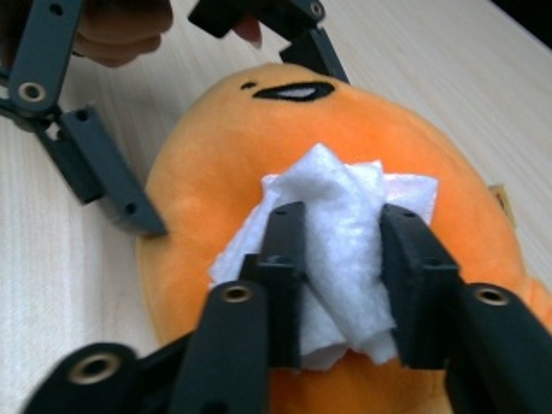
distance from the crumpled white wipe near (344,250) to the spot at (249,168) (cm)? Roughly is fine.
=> 5
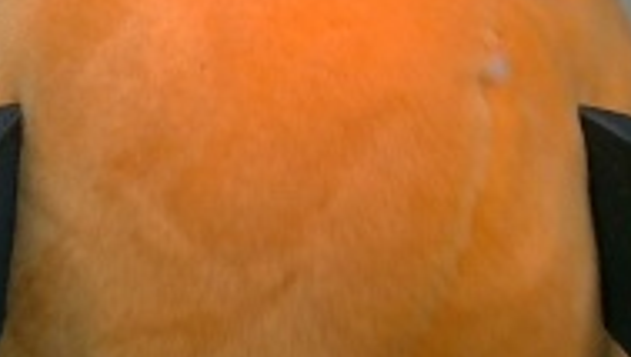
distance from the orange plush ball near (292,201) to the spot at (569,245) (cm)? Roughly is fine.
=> 3
